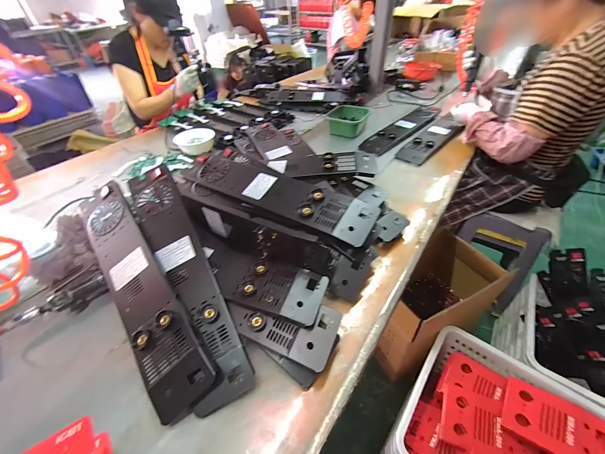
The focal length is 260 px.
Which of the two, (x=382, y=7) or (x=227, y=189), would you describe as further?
(x=382, y=7)

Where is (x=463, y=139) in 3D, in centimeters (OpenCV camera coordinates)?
(61.6, -33.4, 99.1)

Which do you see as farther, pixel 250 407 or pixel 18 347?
pixel 18 347

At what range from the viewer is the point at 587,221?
170.4 cm

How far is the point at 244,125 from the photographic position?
1.119 meters

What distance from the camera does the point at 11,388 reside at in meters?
0.490

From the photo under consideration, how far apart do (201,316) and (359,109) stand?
1.042 meters

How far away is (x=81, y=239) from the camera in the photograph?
22.79 inches

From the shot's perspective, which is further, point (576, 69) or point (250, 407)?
point (576, 69)

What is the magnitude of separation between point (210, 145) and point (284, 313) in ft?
2.719

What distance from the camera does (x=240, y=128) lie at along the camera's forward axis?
3.620 feet

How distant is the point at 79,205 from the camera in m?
0.594

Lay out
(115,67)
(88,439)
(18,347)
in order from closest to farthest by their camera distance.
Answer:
(88,439) → (18,347) → (115,67)

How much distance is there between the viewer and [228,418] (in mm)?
368

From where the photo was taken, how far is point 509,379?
2.624ft

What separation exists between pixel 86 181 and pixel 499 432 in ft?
4.921

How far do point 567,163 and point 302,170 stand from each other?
914 mm

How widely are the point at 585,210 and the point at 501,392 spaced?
172.4 cm

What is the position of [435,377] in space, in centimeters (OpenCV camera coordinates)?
(50.4, 56.9, 98.1)

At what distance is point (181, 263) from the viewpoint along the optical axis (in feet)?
1.581

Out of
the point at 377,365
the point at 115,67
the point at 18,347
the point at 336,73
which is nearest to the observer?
the point at 18,347

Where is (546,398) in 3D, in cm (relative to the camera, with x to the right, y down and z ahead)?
(68.0, 47.8, 72.4)

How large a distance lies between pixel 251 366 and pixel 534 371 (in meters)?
0.883
